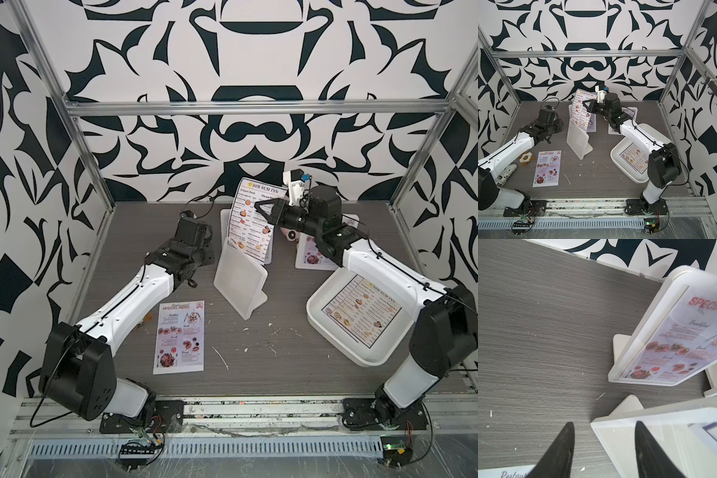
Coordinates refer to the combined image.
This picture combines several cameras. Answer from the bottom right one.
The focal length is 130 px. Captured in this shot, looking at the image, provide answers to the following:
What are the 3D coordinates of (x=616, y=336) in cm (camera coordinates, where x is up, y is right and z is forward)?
(4.8, 4.6, 30.8)

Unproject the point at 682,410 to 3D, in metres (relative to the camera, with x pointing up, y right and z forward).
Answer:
(-0.037, 0.065, 0.101)

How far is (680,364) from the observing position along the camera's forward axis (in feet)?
0.75

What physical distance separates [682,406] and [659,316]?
0.08 meters

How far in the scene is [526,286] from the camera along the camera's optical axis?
303 mm

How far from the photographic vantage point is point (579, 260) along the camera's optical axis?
14.09 inches

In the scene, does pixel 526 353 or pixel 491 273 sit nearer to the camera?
pixel 526 353

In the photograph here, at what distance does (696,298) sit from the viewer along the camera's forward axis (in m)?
0.12

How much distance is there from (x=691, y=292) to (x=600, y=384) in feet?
0.68

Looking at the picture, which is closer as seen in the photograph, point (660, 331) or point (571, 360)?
point (660, 331)

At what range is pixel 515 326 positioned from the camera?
0.27 m

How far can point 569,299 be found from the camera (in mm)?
317

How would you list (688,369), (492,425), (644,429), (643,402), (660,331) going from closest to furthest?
(644,429)
(660,331)
(492,425)
(688,369)
(643,402)

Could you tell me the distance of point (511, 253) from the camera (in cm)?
31.8

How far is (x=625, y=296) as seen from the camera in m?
0.36

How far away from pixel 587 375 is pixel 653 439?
0.21m

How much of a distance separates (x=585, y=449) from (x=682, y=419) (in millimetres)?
193
